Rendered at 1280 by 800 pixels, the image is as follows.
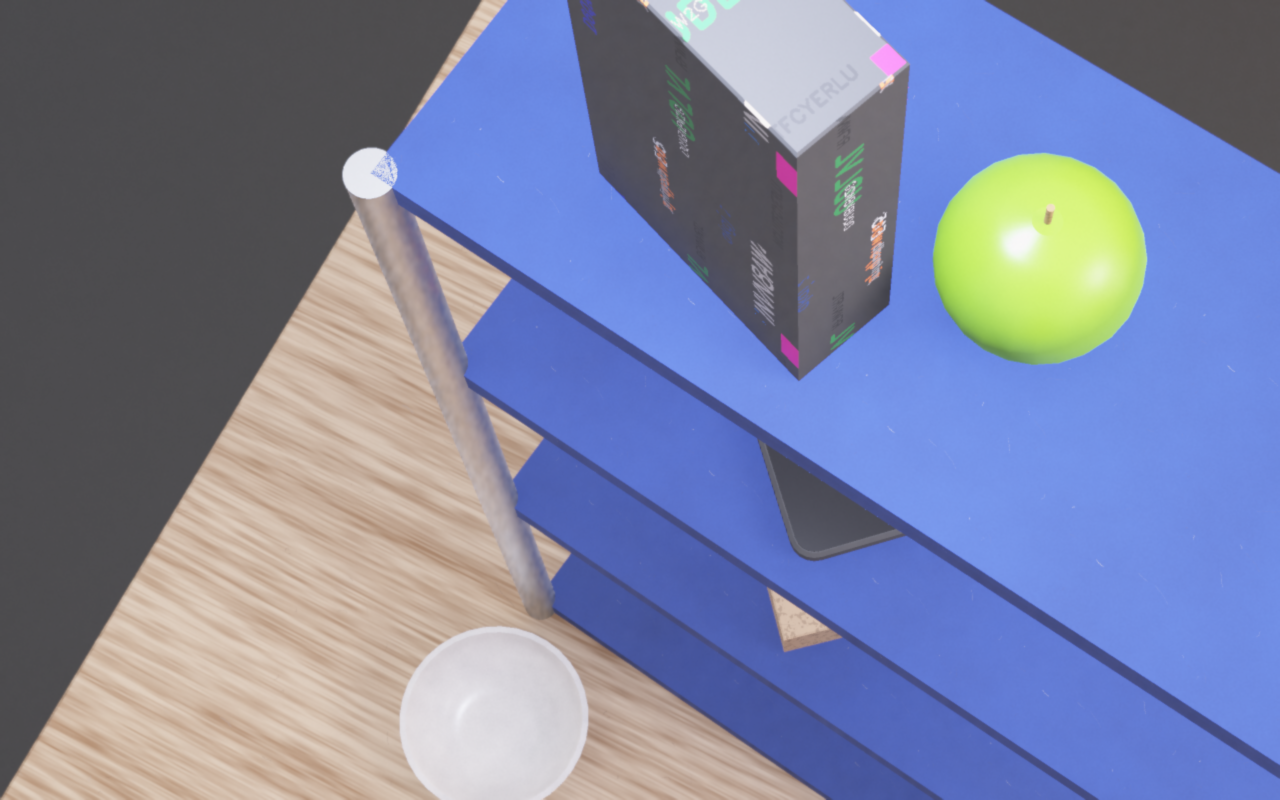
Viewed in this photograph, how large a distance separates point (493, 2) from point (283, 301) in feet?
2.39

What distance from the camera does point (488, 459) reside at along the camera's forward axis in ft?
3.65

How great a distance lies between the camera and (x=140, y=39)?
2.27 m

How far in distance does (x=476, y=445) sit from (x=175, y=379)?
1.12 metres

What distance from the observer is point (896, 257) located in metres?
0.82

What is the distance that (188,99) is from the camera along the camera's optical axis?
225.0cm

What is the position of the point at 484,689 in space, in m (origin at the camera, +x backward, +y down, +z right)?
(-1.364, 0.156, -0.084)

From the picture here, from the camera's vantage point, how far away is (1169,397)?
31.39 inches

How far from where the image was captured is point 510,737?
4.446ft

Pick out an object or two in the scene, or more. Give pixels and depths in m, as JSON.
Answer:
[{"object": "bowl", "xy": [494, 717], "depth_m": 1.359}]

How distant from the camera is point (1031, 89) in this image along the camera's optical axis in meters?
0.83

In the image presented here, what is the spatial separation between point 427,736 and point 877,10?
620 millimetres

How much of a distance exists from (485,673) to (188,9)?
1091 mm

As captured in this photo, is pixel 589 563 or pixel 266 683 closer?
pixel 589 563

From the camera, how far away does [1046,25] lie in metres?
2.22

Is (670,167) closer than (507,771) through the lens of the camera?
Yes

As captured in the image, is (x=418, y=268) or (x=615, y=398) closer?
(x=418, y=268)

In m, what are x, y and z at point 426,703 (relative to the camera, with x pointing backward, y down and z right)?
(-1.352, 0.162, -0.114)
